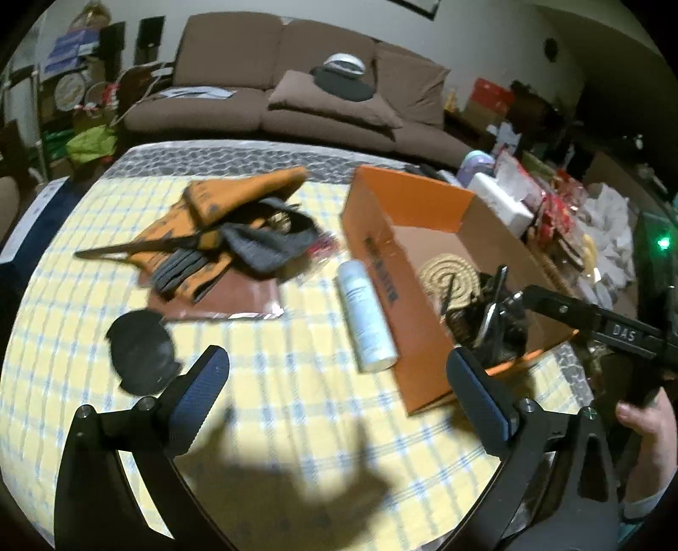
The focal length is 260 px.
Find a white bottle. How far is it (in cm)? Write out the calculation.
Pixel: (366, 318)
Endpoints: (345, 321), (382, 310)
Span in the image = sqrt((382 - 345)**2 + (321 - 310)**2) = 39 px
Physical span ~ 3.8 cm
Depth = focal length * physical span / span in the image = 260 * 3.8 / 39 = 25.3 cm
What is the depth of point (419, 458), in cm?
17.9
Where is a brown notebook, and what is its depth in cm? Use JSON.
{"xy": [224, 296], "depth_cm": 23.6}
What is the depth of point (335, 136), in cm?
96.3
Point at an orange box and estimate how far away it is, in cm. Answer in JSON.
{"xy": [373, 237], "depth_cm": 27.9}
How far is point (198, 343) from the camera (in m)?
0.204
